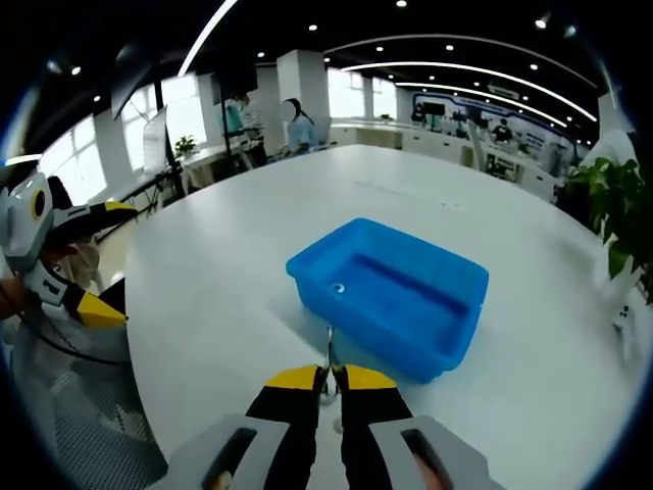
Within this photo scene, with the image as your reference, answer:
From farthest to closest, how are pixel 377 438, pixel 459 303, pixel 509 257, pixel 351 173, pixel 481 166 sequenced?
pixel 481 166
pixel 351 173
pixel 509 257
pixel 459 303
pixel 377 438

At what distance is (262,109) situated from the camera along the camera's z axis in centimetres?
354.0

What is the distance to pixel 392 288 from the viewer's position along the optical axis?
23.3cm

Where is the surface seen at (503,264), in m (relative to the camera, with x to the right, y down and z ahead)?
(0.268, 0.007, 0.253)

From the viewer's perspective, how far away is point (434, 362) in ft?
0.40

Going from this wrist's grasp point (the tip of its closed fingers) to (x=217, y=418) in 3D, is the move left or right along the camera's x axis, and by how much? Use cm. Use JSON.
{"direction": "left", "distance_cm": 9.7}

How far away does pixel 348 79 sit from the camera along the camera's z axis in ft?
13.29

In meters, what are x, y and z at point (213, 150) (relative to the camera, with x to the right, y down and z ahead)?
(-1.282, -1.217, 1.922)

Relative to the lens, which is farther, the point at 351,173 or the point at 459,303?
the point at 351,173

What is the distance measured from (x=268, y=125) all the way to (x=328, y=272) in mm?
4730

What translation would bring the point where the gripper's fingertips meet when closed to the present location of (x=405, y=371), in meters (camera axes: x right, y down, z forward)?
(0.059, 0.030, 0.030)

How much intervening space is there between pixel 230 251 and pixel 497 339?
377mm

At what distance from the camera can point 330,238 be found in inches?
9.21

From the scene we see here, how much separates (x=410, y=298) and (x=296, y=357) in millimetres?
132

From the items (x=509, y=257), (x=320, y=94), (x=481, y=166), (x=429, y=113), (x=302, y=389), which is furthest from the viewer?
(x=429, y=113)

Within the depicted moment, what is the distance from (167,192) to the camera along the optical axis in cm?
166.6

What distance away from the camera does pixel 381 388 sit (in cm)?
7.6

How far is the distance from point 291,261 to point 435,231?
0.831ft

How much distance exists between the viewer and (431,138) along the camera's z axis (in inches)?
79.89

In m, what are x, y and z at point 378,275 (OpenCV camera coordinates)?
(0.057, 0.017, 0.250)

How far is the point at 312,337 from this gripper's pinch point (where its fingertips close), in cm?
7.2

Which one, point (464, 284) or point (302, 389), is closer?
point (302, 389)

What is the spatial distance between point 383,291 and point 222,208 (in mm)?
414

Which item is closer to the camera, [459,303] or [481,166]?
[459,303]

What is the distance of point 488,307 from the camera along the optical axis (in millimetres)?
199

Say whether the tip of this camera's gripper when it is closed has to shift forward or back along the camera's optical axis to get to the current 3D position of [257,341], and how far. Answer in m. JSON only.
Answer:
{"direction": "forward", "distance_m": 0.065}

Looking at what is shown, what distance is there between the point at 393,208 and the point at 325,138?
80.77 inches
